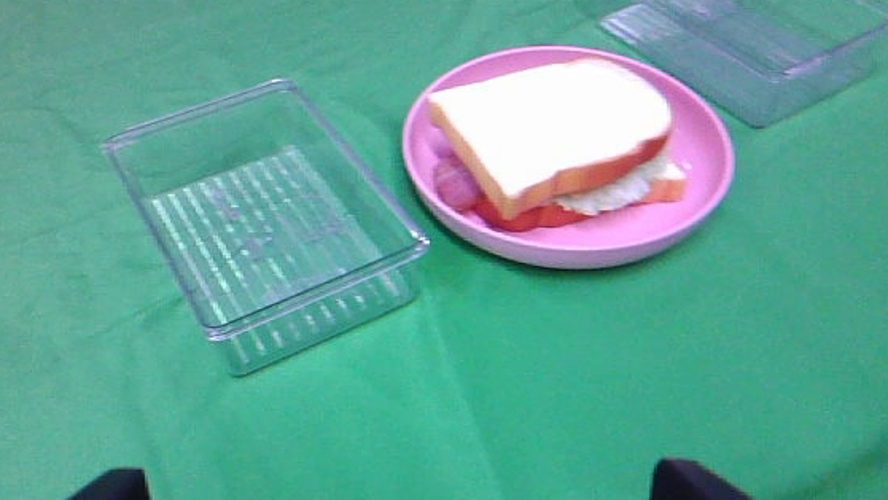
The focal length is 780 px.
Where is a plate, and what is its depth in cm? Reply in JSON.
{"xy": [619, 236], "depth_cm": 49.4}
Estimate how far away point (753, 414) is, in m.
0.415
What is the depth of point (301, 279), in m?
0.484
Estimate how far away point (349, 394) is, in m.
0.429
